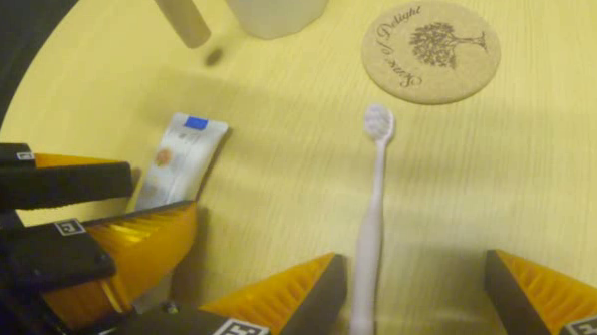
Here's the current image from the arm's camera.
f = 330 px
Q1. Tell me the distance from the viewpoint to the spot at (523, 160). Give it in centimetres.
A1. 14.7 centimeters

Q2. Tell me the distance from the viewpoint to the spot at (556, 49). Give it in centimetres.
A2. 15.8 centimeters

Q3. Tell me the distance from the viewpoint to the cork coaster seen at (430, 51). Give it in centimetres.
A3. 19.0 centimeters

Q4. Tell me the distance from the viewpoint to the toothbrush seen at (372, 225). Give it in centimetres.
A4. 16.5 centimeters

Q5. Tell me the distance from the viewpoint to the spot at (443, 141). Give it in centimetres.
A5. 16.8 centimeters

Q6. Tell me the distance from the viewpoint to the spot at (392, 216). Give it in centimetres.
A6. 16.5 centimeters

Q7. Measure the cork coaster seen at (430, 51) to the toothbrush seen at (372, 225), straight line. Give it in centimetres.
A7. 13.1 centimeters

Q8. Between the spot at (156, 69) and the spot at (534, 220), which is at greater depth?
A8. the spot at (156, 69)

